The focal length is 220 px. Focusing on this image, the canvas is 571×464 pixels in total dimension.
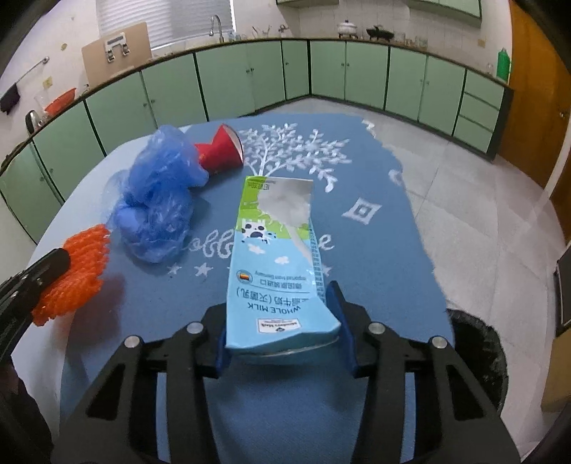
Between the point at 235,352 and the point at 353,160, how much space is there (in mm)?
228

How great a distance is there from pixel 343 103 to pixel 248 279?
97.67 inches

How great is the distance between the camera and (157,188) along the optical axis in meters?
0.148

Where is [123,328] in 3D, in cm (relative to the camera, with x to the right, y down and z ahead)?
(-12.5, 7.3, 12.0)

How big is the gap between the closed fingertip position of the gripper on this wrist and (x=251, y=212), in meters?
0.055

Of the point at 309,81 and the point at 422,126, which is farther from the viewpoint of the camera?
the point at 309,81

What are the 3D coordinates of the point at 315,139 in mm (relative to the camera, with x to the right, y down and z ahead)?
(40, -131, 285)

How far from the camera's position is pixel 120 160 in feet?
1.086

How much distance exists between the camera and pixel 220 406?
90mm

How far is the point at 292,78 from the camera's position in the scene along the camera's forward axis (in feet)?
6.232

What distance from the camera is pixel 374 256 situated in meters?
0.148

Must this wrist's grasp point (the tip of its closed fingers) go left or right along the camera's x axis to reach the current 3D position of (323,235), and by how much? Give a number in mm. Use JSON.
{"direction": "right", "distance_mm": 27}

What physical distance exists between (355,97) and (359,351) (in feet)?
7.956

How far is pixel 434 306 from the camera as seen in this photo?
120 millimetres

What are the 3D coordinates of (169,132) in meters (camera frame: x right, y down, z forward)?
(-0.096, -0.083, 0.147)

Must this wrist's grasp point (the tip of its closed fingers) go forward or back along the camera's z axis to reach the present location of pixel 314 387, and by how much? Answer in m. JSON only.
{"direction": "back", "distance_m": 0.032}

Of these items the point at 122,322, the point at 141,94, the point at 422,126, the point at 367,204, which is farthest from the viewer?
the point at 422,126

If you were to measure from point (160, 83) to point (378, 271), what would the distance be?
1.717 metres

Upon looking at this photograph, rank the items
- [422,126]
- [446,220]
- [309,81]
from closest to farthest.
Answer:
[446,220] < [422,126] < [309,81]

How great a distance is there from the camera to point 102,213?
0.219 m

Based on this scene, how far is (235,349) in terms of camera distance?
71 millimetres

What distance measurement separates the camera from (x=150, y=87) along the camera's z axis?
3.405 feet

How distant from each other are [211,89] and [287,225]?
1803 mm

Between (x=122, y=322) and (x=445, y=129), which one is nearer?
(x=122, y=322)

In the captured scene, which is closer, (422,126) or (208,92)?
(208,92)

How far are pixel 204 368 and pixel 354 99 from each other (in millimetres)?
2453

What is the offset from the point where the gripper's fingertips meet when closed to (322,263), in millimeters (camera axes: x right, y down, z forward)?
(24, -16, 23)
